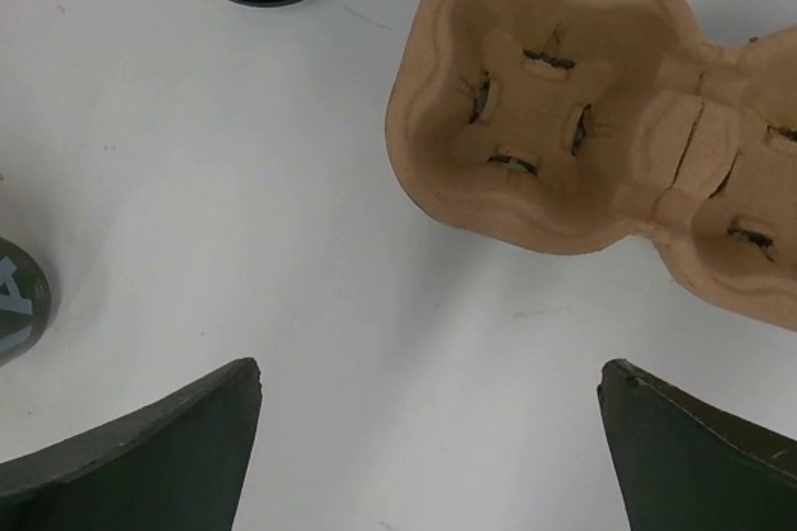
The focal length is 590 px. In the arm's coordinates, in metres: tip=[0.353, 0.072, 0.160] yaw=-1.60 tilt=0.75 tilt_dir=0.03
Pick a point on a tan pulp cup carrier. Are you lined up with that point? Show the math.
Tan pulp cup carrier: pixel (568, 118)
Where the gripper would land if lowered vertically: (446, 296)
Error right in the image ≈ 0.053 m
Error up in the image ≈ 0.080 m
Image right, in the arm's axes = (cos(yaw), sin(yaw)) = (cos(-1.60), sin(-1.60)) = (-0.029, -1.000)
Image up, in the arm's axes = (-sin(yaw), cos(yaw)) = (1.000, -0.029)
Move = error right × image right + error up × image up = 0.053 × (-0.029, -1.000) + 0.080 × (1.000, -0.029) = (0.078, -0.055) m
New position = tip + move = (0.353, 0.072) + (0.078, -0.055) = (0.431, 0.017) m
Distance to move = √(0.078² + (-0.055)²) = 0.095 m
Lined up (within 0.02 m)? 0.095 ≥ 0.02, so no
